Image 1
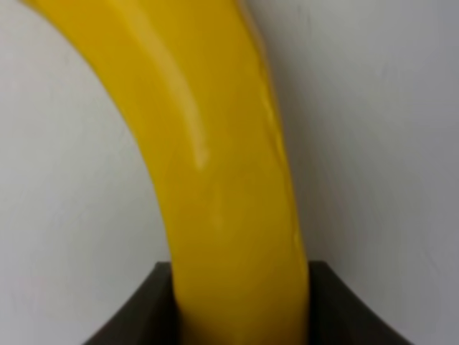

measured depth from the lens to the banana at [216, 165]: 0.086 m
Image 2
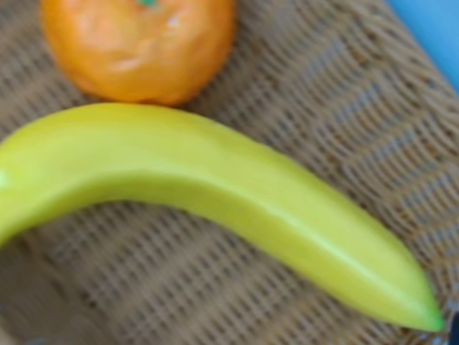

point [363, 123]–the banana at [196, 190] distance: 0.090 m
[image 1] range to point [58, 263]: 0.128 m
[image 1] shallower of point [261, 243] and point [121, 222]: point [261, 243]
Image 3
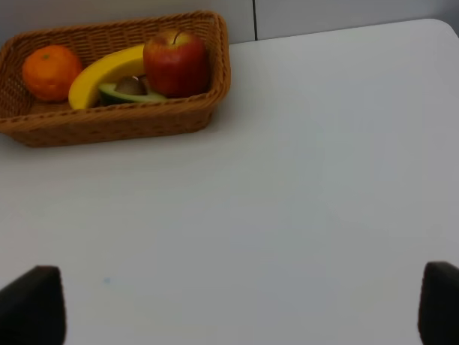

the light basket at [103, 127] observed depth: 0.514 m
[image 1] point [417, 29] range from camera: 0.118 m
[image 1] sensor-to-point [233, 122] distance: 0.085 m
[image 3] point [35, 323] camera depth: 0.100 m
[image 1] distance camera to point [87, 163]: 0.122 m
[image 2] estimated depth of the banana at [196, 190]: 0.231 m
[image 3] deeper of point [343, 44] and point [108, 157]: point [343, 44]
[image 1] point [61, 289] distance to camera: 0.097 m
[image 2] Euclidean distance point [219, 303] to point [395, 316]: 0.079 m
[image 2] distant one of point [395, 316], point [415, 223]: point [415, 223]
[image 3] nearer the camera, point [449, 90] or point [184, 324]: point [184, 324]
